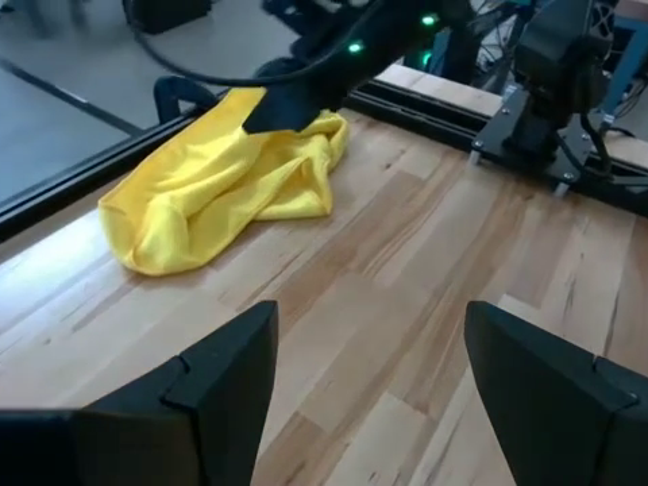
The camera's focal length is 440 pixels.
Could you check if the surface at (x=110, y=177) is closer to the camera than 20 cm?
nope
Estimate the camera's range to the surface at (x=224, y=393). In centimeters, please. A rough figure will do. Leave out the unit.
7
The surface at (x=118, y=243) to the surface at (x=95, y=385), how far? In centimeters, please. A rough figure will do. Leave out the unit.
13
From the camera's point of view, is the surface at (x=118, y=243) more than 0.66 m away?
nope
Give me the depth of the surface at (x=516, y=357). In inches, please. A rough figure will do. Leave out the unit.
3
